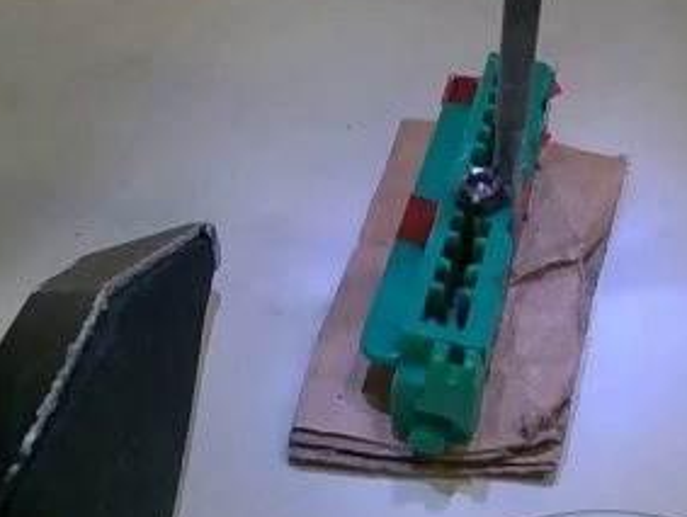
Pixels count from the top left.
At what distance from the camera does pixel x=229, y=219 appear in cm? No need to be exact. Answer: 12cm
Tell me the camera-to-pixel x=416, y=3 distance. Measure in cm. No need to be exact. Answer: 15cm
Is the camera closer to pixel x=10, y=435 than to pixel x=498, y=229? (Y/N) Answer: Y
